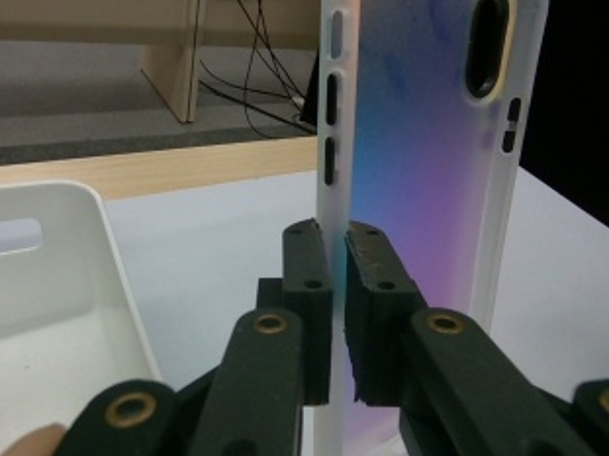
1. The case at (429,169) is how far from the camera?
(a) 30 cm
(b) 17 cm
b
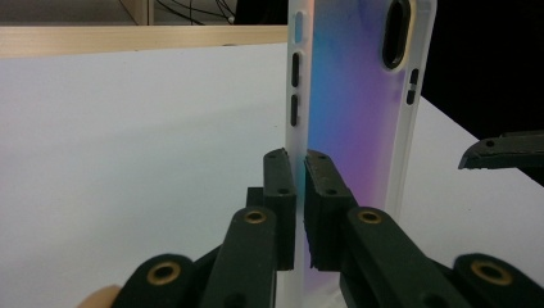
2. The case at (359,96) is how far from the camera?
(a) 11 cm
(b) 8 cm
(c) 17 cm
c
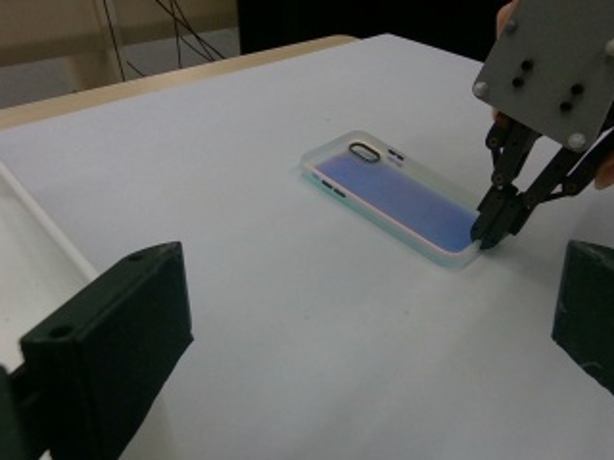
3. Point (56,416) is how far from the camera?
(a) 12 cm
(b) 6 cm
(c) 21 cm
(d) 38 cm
b
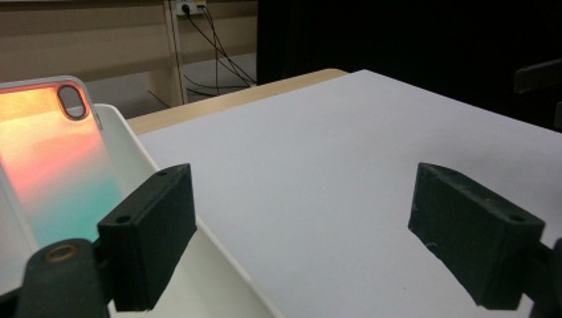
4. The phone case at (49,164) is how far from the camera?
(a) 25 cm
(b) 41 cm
a
